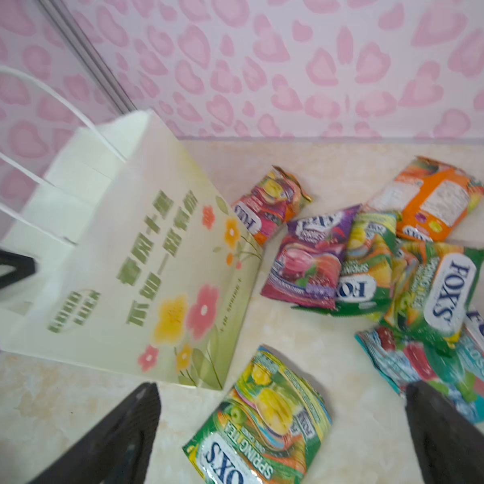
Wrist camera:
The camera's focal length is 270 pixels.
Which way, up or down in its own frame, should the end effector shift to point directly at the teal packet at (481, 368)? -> Down.
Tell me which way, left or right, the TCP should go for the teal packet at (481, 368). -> Right.
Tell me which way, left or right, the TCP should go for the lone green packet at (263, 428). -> Left.
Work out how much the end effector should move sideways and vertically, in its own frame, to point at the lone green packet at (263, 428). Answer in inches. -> 0.8 in to the left, 9.3 in down.
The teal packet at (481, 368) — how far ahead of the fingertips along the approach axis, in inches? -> 5.3 in.
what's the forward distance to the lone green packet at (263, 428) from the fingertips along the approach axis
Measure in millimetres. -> 132 mm.
